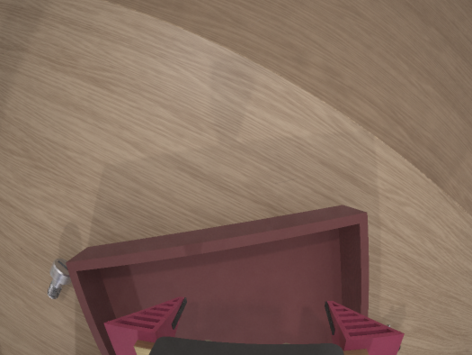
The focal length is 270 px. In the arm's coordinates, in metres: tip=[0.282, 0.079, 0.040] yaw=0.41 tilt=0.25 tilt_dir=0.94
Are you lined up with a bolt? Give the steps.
Bolt: pixel (58, 277)
Spot straight below the gripper: (243, 268)
Error right in the picture ≈ -0.158 m
Error up in the picture ≈ -0.002 m
Picture right, in the arm's axes = (cos(yaw), sin(yaw)) = (cos(0.41), sin(0.41)) = (0.917, 0.399)
Picture up, in the arm's axes = (-sin(yaw), cos(yaw)) = (-0.399, 0.917)
Move = error right × picture right + error up × picture up = -0.158 × (0.917, 0.399) + (-0.002) × (-0.399, 0.917) = (-0.144, -0.065) m
Target = tip + move = (0.282, 0.079) + (-0.144, -0.065) = (0.138, 0.014) m
Distance to move = √((-0.144)² + (-0.065)²) = 0.158 m
Lined up (within 0.02 m)? 0.158 ≥ 0.02, so no
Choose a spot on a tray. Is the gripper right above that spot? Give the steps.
Tray: pixel (232, 281)
Spot straight below the gripper: (243, 268)
Error right in the picture ≈ -0.009 m
Error up in the picture ≈ -0.011 m
Picture right, in the arm's axes = (cos(yaw), sin(yaw)) = (cos(0.41), sin(0.41)) = (0.917, 0.399)
Picture up, in the arm's axes = (-sin(yaw), cos(yaw)) = (-0.399, 0.917)
Move = error right × picture right + error up × picture up = -0.009 × (0.917, 0.399) + (-0.011) × (-0.399, 0.917) = (-0.004, -0.014) m
Target = tip + move = (0.282, 0.079) + (-0.004, -0.014) = (0.278, 0.065) m
Distance to move = √((-0.004)² + (-0.014)²) = 0.015 m
Lined up (within 0.02 m)? 0.015 < 0.02, so yes
